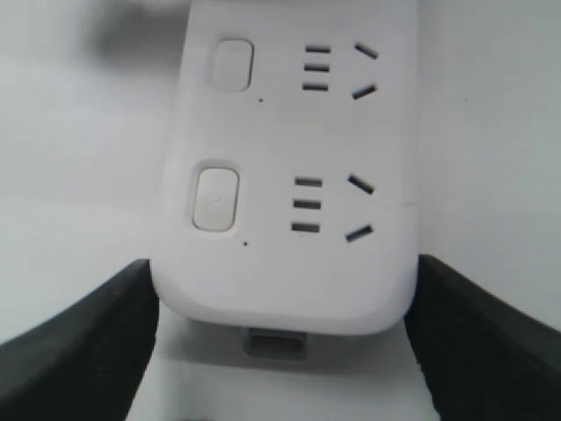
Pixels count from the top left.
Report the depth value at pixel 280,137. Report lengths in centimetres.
11.1 cm
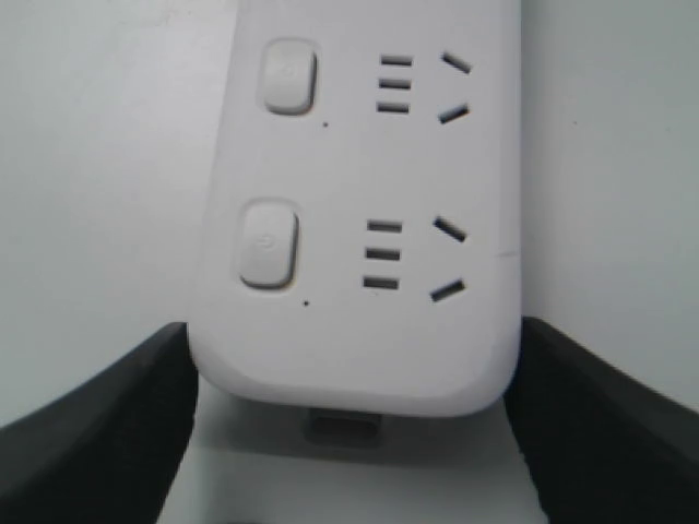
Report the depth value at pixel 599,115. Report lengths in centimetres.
15.9 cm
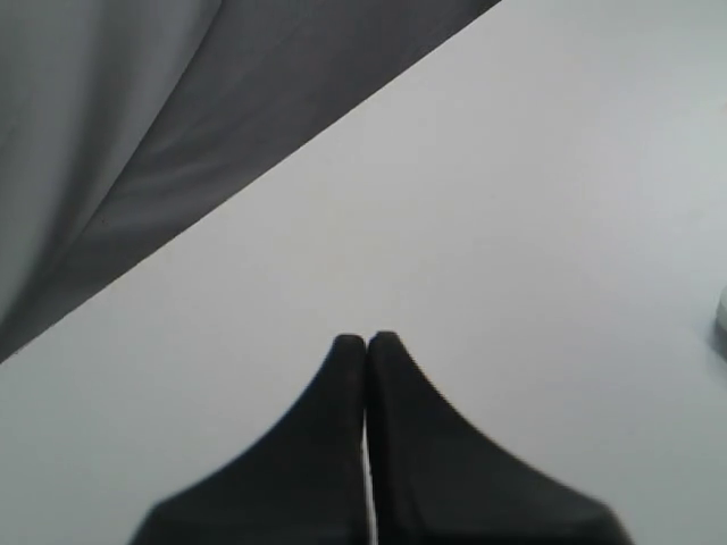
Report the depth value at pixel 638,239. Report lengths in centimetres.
43.5 cm
